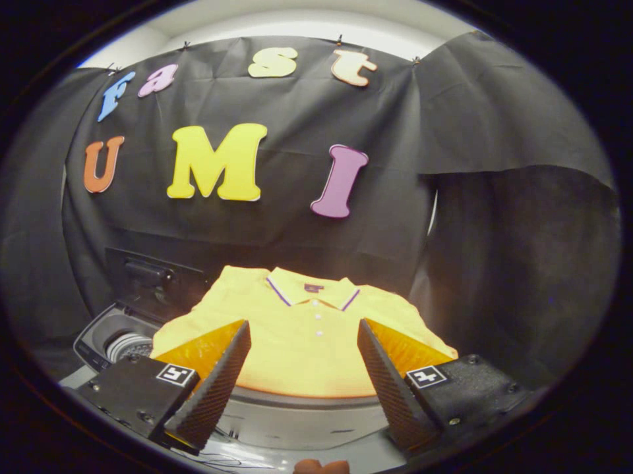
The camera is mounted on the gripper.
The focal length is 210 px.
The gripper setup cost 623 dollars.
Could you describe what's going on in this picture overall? A collared short-sleeved top is laid out on a surface, with two gripper jaws reaching in from the bottom of the view. Behind it hangs a dark backdrop decorated with big colorful letters. The whole scene is seen through a round, wide-angle view with dark corners.
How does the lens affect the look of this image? Fisheye distortion with dark corners
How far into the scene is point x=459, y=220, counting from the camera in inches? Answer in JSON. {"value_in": 21.0}
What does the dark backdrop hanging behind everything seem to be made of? Wrinkled black fabric
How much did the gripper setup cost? The gripper setup cost 623 dollars.
